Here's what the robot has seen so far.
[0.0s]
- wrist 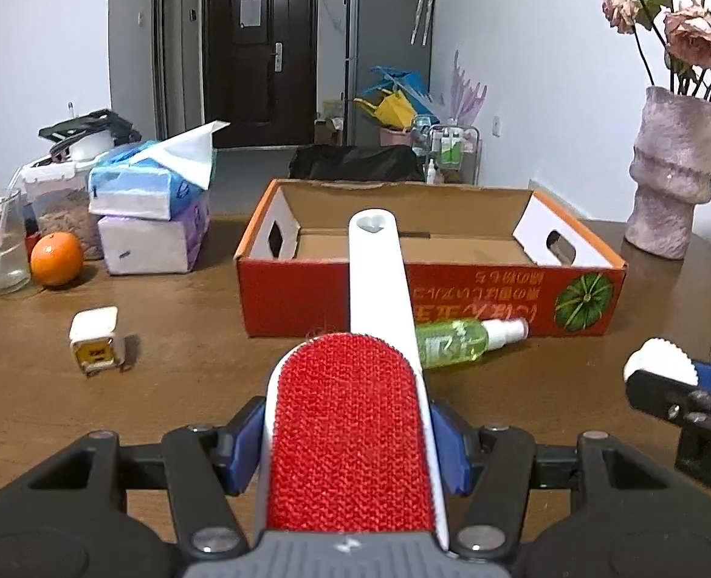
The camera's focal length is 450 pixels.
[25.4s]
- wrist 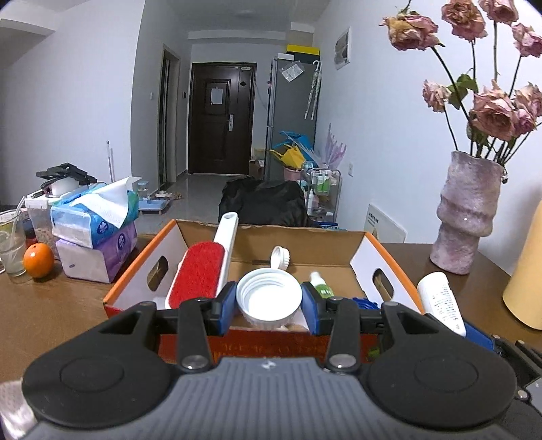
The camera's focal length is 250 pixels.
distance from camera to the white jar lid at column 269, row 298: 133 mm
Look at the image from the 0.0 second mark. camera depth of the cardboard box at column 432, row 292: 350 mm
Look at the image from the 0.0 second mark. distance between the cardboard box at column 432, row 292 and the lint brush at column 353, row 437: 242 mm
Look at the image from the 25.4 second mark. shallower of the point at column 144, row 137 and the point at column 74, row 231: the point at column 74, row 231
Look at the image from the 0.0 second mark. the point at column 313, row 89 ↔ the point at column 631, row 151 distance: 4029 mm
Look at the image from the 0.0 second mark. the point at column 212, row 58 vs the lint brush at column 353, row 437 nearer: the lint brush at column 353, row 437
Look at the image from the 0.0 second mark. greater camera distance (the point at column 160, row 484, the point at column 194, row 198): the point at column 194, row 198
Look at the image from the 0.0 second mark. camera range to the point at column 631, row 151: 966 mm
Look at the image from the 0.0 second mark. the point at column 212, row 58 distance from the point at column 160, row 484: 4934 mm
